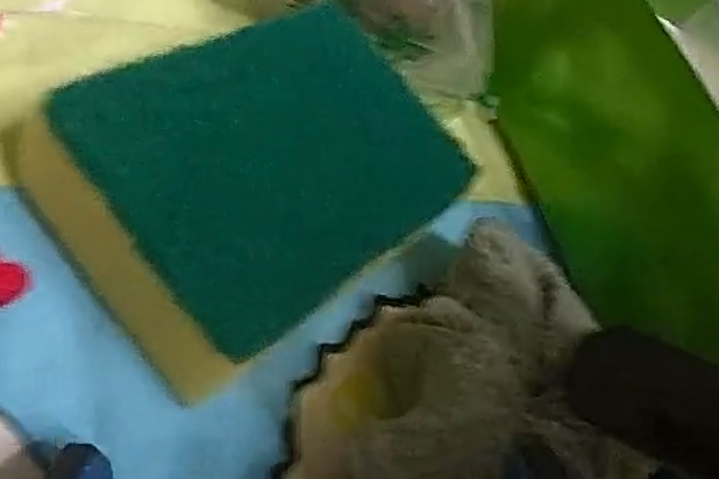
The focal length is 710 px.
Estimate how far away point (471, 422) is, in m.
0.135
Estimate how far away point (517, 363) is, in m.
0.154
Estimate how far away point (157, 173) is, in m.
0.129
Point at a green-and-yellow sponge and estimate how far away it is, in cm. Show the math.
Location: (214, 184)
Opposite edges: (150, 58), (334, 291)
Apparent size = √((334 - 150)² + (291 - 58)²) = 297 px
Actual size ≈ 6.1 cm
Depth = focal length · actual size / apparent size = 710 · 6.1 / 297 = 14.6 cm
